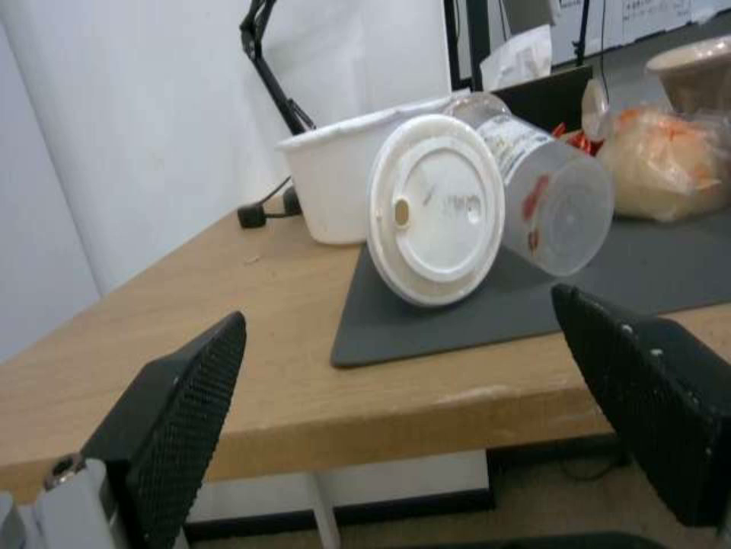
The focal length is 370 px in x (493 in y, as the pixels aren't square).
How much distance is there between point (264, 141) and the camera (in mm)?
806

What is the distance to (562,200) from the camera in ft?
0.713

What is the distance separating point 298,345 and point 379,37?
584 millimetres

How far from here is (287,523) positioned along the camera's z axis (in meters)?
1.105

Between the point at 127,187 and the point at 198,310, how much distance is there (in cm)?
67.3

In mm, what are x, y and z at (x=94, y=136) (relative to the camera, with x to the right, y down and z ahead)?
(-624, -255, 840)

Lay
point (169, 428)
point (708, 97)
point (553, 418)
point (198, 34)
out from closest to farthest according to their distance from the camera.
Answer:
point (169, 428) → point (553, 418) → point (708, 97) → point (198, 34)

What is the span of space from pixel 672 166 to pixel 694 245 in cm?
4.9

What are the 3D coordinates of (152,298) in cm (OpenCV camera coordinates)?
(-24.4, 1.2, 42.1)

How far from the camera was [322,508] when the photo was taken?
985 mm

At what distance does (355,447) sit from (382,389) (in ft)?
0.082

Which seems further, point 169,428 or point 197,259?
point 197,259

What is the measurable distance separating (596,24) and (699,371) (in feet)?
9.213

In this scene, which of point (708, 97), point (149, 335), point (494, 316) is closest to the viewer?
point (494, 316)

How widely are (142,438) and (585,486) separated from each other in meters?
1.202

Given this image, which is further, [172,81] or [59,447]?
[172,81]

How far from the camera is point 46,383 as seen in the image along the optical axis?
301 millimetres

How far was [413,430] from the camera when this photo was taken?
17.5cm

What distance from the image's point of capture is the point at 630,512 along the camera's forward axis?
92.5 cm

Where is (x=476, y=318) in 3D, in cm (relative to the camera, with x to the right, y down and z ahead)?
(6.5, 1.5, 22.0)

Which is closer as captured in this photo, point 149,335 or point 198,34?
point 149,335

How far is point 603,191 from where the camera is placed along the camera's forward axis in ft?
0.725

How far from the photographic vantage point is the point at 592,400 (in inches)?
6.30
